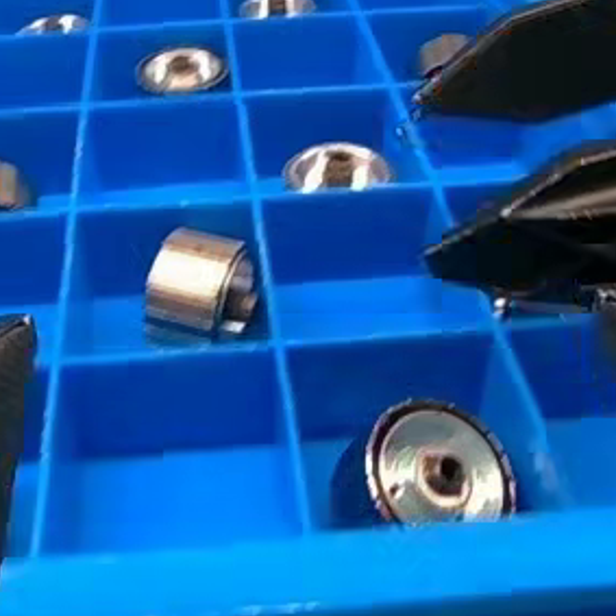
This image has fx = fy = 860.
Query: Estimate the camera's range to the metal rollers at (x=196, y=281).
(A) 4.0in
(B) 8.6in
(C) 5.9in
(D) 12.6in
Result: (B) 8.6in
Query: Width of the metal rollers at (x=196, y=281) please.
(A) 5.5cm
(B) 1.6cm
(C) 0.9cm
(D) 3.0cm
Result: (D) 3.0cm
